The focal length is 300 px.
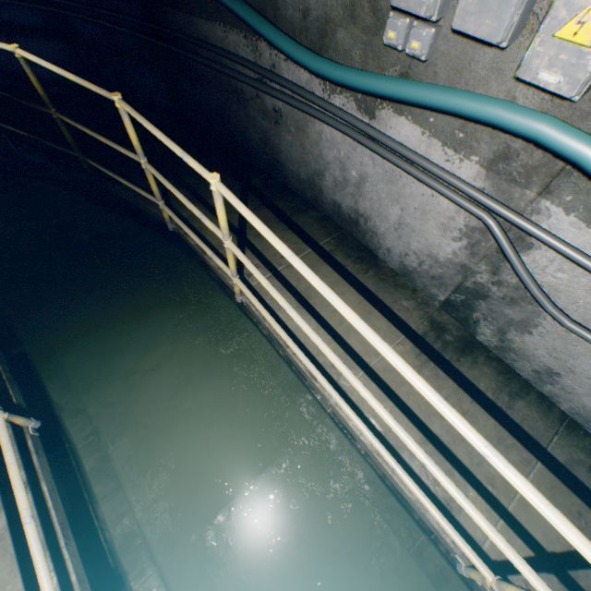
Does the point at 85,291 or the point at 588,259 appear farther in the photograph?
the point at 85,291

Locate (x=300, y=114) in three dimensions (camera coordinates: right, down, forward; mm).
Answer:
(48, -1718, 2812)

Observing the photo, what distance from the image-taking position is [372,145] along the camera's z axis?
2.29 metres

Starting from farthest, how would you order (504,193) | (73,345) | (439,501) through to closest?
1. (73,345)
2. (439,501)
3. (504,193)

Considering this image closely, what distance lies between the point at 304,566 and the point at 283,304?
2.33 meters

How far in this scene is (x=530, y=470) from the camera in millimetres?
2086

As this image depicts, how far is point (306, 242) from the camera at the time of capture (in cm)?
315

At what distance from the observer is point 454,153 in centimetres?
194

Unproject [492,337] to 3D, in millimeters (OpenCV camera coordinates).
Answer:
(1659, 354, 2486)

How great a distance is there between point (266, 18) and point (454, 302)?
9.49 feet

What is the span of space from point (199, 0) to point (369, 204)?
8.01ft

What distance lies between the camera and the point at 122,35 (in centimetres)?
354

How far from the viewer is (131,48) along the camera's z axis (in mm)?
3621

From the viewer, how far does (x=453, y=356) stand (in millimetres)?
2523

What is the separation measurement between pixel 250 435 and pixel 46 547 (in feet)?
5.34

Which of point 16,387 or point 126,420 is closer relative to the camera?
point 16,387

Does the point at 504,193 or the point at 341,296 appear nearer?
the point at 504,193

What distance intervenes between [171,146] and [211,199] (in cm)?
157

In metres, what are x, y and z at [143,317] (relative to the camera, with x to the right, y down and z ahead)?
(-1.89, 0.27, 3.68)

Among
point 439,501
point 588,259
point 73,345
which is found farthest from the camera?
point 73,345

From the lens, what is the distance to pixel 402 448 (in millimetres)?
2123

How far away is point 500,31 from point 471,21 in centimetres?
15

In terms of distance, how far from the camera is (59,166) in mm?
3965
